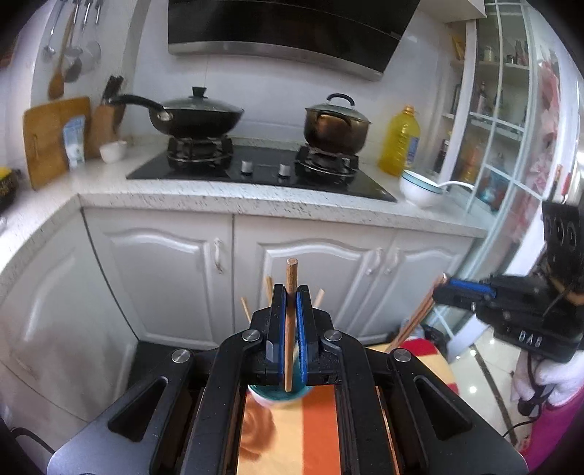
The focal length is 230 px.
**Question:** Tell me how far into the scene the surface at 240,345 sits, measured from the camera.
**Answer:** Around 78 millimeters

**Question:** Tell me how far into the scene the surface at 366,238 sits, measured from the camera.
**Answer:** Around 586 millimeters

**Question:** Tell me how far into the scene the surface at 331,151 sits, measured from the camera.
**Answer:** Around 672 millimeters

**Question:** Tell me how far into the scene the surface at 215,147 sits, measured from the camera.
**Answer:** Around 692 millimeters

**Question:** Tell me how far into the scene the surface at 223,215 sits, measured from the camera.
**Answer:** Around 494 millimeters

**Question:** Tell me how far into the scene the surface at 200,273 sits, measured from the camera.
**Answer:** Around 585 millimeters

